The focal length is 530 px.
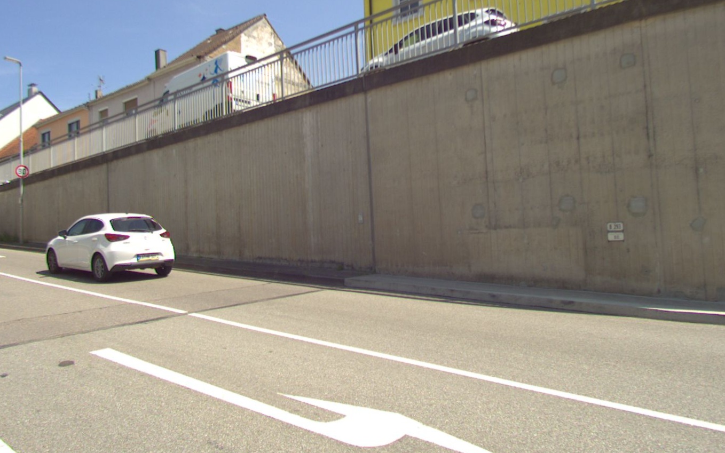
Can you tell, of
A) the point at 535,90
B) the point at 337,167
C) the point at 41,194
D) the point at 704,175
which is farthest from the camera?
the point at 41,194

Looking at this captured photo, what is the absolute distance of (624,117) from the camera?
861 cm

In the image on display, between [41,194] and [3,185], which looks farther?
[3,185]

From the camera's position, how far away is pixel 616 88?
342 inches

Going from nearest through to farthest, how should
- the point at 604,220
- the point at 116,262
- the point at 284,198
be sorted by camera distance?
the point at 604,220 → the point at 116,262 → the point at 284,198

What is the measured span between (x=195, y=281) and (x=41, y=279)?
406cm

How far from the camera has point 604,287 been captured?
8.79 m

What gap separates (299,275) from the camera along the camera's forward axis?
12486 millimetres

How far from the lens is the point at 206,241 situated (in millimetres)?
15109

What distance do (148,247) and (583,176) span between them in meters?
8.32

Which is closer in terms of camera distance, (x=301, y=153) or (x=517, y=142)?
(x=517, y=142)

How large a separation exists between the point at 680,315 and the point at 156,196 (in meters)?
14.5

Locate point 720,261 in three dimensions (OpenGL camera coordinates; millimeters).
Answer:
(5098, -486, -7982)

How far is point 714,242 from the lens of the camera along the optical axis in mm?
8015

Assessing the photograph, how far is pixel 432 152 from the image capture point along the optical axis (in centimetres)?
1058

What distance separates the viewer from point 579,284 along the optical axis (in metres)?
8.98

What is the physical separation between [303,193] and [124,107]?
83.4 ft

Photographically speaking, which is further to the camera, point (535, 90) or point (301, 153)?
point (301, 153)

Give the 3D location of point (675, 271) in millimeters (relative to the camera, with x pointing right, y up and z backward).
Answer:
(4594, -638, -8202)

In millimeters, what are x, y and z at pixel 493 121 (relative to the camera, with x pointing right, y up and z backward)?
(2375, 1861, -9861)

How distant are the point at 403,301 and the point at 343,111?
4.63 metres

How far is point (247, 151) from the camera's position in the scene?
551 inches

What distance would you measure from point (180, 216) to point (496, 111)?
1022 centimetres
